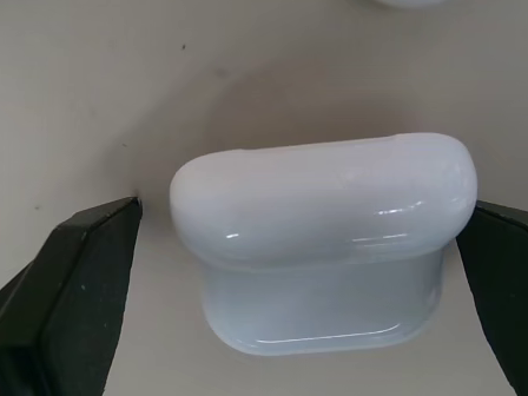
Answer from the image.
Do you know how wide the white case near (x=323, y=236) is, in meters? Looks like 0.044 meters.
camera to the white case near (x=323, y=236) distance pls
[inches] 2.9 inches.
